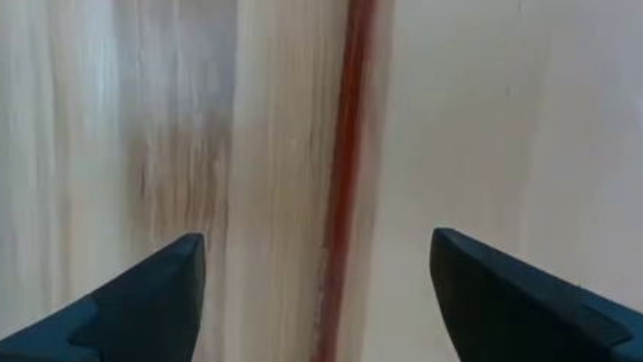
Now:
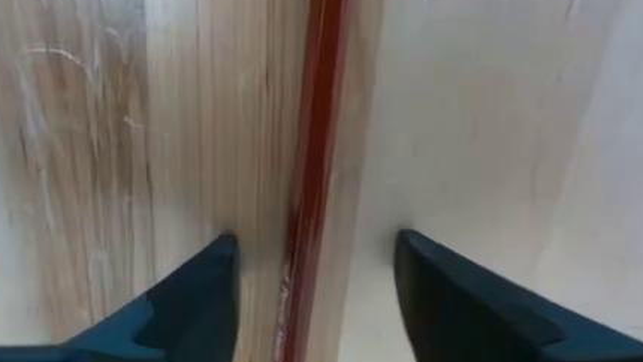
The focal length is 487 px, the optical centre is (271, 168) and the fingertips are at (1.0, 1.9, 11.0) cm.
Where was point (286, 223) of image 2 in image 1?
[321, 243]
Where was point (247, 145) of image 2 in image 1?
[295, 186]
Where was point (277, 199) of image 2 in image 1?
[317, 227]
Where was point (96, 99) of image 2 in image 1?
[196, 152]
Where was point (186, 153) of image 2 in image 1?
[252, 189]
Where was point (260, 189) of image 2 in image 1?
[303, 218]
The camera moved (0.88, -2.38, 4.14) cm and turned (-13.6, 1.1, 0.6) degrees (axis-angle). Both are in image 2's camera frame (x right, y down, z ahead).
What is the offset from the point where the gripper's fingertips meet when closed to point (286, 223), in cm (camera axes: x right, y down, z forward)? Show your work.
Match in image 1: (321, 243)
Lens distortion: small
Without the rotation = (321, 243) rotated by (13.6, -1.1, -0.6) degrees = (311, 126)
Shift in y = 126 − 223 = -97 px
Pixels from centre = 126 − 168 = -42 px
Depth = (focal length × move down − pixels from centre × move ahead) / shift = (487 × (-2.38) − (-42) × 4.14) / (-97) = (-1159.06 − (-173.88)) / (-97) = -985.18 / (-97) = 10.2 cm
Right of the camera = (x − centre x) × depth / focal length = (286 − 271) × 10.2 / 487 = 0.3 cm
Down from the camera = (y − centre y) × depth / focal length = (223 − 168) × 10.2 / 487 = 1.2 cm
Offset = (right, down, depth) − fingertips = (0.3, 1.2, 10.2) − (1.0, 1.9, 11.0) = (-0.7, -0.7, -0.8) cm
Between the fingers? yes
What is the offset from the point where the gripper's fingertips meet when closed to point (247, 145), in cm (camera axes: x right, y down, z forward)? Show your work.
Match in image 1: (295, 186)
Lens distortion: small
Without the rotation = (295, 186) rotated by (13.6, -1.1, -0.6) degrees = (286, 69)
Shift in y = 69 − 145 = -76 px
Pixels from centre = 69 − 168 = -99 px
Depth = (focal length × move down − pixels from centre × move ahead) / shift = (487 × (-2.38) − (-99) × 4.14) / (-76) = (-1159.06 − (-409.86)) / (-76) = -749.2 / (-76) = 9.9 cm
Right of the camera = (x − centre x) × depth / focal length = (247 − 271) × 9.9 / 487 = -0.5 cm
Down from the camera = (y − centre y) × depth / focal length = (145 − 168) × 9.9 / 487 = -0.5 cm
Offset = (right, down, depth) − fingertips = (-0.5, -0.5, 9.9) − (1.0, 1.9, 11.0) = (-1.5, -2.4, -1.1) cm
Between the fingers? no
